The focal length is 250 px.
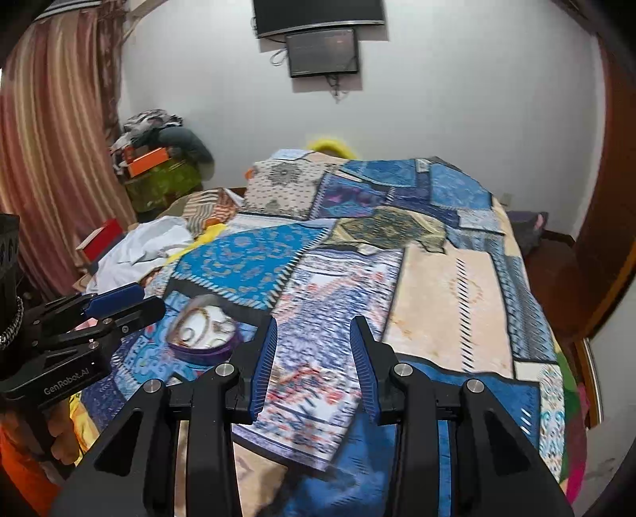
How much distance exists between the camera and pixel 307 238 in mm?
492

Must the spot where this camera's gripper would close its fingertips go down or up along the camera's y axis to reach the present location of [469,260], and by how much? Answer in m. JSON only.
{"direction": "up", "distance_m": 0.041}

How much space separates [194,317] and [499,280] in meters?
0.45

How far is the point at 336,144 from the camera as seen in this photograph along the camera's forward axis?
136.7 centimetres

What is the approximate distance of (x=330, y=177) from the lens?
2.285 ft

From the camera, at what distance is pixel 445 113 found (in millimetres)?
1061

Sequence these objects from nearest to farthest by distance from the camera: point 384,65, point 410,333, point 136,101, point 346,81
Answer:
point 410,333 < point 384,65 < point 346,81 < point 136,101

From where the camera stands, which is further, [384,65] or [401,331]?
[384,65]

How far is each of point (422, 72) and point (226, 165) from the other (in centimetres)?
146.1

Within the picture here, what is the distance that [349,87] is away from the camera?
44.37 inches

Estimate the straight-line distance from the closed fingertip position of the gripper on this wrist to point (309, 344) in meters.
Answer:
0.12

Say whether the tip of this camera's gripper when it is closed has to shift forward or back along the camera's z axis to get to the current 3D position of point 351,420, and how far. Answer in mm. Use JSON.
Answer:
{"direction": "forward", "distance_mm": 38}

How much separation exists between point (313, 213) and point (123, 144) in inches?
67.30

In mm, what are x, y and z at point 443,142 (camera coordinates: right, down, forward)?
(796, -723, 1181)

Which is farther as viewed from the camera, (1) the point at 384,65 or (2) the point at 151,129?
(2) the point at 151,129

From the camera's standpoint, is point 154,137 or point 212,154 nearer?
point 154,137

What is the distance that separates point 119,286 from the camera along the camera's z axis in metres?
0.63

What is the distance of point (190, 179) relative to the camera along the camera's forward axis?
158.5 centimetres

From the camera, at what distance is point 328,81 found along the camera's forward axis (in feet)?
3.71

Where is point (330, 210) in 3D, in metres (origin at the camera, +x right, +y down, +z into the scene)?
(0.056, -0.146, 0.664)

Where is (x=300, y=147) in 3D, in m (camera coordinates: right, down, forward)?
(-0.061, -0.740, 1.454)

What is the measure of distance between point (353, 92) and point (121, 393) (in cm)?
156.1

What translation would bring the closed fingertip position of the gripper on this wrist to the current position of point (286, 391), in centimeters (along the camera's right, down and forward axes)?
(-2.2, 8.1, 7.4)

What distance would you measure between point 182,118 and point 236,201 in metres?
1.10

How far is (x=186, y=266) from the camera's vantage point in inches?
16.27

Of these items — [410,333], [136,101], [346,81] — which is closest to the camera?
[410,333]

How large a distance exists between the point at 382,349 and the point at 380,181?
724mm
